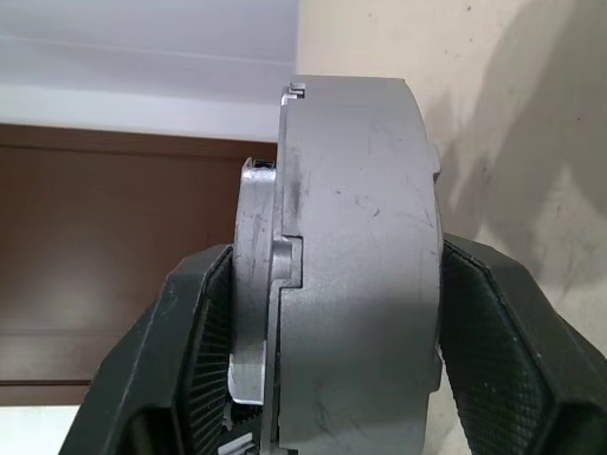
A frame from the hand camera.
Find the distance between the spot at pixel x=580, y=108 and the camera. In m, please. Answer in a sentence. From where the picture was taken, the spot at pixel x=580, y=108 is about 0.136 m away.
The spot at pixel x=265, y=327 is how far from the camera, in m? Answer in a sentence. In this image, the depth of the spot at pixel x=265, y=327 is roughly 0.089 m.
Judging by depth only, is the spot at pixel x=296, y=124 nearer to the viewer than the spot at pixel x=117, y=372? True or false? false
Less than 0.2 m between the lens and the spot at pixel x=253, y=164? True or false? true
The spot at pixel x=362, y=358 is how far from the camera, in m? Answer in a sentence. From the lens, the spot at pixel x=362, y=358 is about 0.083 m away.
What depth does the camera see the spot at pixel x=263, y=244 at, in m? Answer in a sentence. The range from the camera to the spot at pixel x=263, y=244 is 0.093 m.
